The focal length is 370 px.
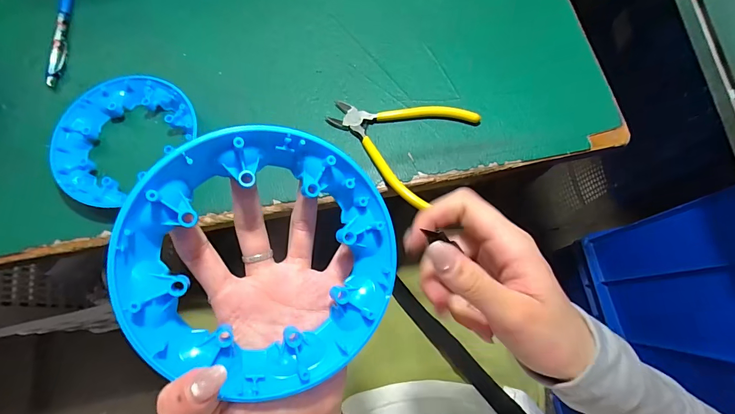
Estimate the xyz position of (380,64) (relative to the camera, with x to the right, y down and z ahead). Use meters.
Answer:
(0.014, -0.156, 0.404)

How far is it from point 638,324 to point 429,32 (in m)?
0.59

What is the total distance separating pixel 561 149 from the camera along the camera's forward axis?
0.37 metres

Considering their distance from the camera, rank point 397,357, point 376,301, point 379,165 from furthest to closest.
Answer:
1. point 397,357
2. point 379,165
3. point 376,301

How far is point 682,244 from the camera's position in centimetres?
51.6

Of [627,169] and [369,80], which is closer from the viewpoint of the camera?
[369,80]

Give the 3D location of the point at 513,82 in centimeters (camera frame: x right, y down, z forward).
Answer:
(15.4, -13.2, 39.1)

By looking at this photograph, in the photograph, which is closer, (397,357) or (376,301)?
(376,301)

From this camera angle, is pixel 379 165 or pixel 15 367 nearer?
pixel 379 165

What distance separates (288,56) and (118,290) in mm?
329

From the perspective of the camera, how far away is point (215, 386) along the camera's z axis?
0.16 metres

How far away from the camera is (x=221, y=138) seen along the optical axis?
0.599 feet

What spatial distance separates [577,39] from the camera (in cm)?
40.7

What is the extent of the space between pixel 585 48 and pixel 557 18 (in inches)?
1.81

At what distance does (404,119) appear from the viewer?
14.89 inches

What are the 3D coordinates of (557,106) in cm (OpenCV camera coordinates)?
(19.7, -10.4, 38.2)

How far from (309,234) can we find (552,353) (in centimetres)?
14.6

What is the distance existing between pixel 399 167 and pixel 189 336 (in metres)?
0.24

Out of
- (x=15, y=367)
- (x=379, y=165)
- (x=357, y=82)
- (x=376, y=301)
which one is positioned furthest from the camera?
(x=15, y=367)

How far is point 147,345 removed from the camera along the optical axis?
16.6cm

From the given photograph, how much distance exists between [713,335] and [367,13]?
1.989 ft

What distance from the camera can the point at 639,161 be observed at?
3.219 ft

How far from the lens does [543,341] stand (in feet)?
0.59
